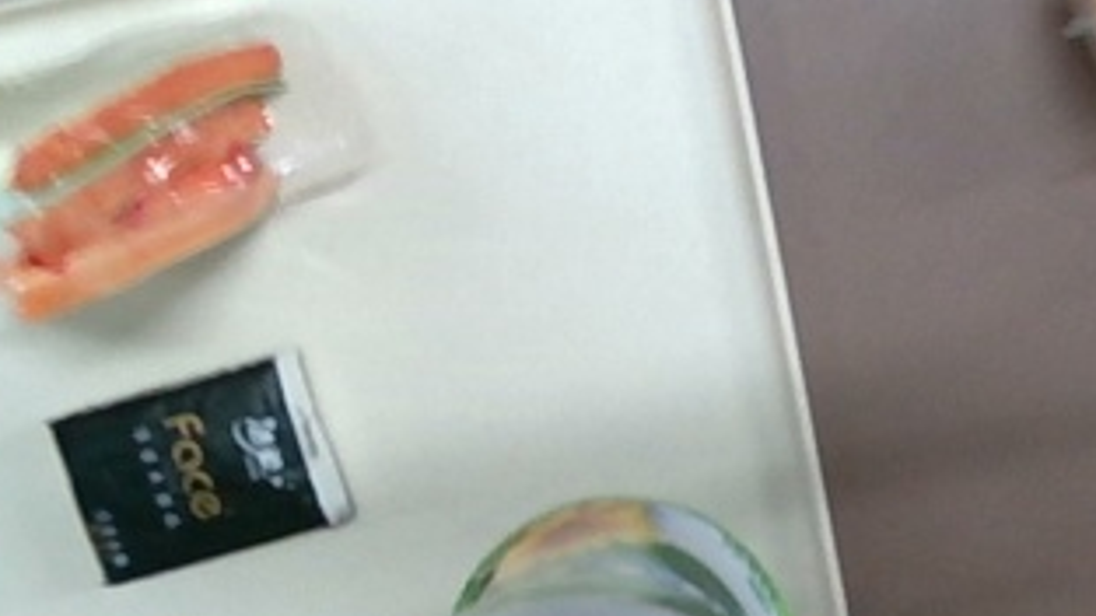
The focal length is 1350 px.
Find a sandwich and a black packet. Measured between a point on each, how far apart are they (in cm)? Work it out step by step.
Sandwich: pixel (64, 169), depth ≈ 33.3 cm
Black packet: pixel (204, 463), depth ≈ 39.8 cm
Gap across the image ≈ 8.0 cm
Depth gap = 39.8 - 33.3 = 6.5 cm
Total distance = √(gap across the image² + depth gap²) = √(8.0² + 6.5²) = 10.3 cm
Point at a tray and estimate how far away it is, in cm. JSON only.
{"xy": [576, 194], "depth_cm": 41.4}
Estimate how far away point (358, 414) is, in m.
0.425
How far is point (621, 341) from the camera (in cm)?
42.0
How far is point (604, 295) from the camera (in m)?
0.418
